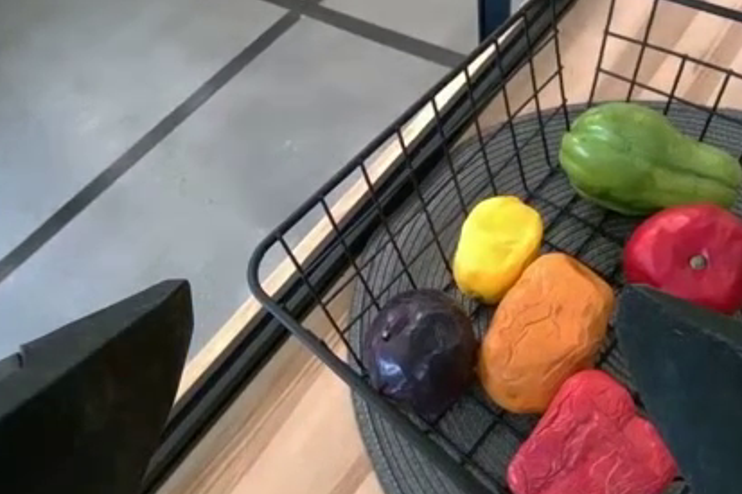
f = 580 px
If a card slides sideways across the lens and the green fruit at (645, 160) is still visible after the yellow lemon is hidden, which side did the card come from, left or right?
=> Left.
From the camera's view, to catch the yellow lemon before it topples sideways into the green fruit at (645, 160), put the support on its right or left side?
=> Right.
To place a caption next to the red apple outside the gap between the red apple and the gripper, should it sit to the right or left of the red apple?
=> Right.
What sign is the red apple's horizontal offset from centre if rightward counts as positive, negative or positive?
=> Positive.
Would a small leftward shift of the gripper, as seen by the wrist camera, take it toward or away from the red pepper at (590, 448)?
=> Away from.
Is a small rightward camera yaw a good way to centre the red pepper at (590, 448)?
=> Yes.
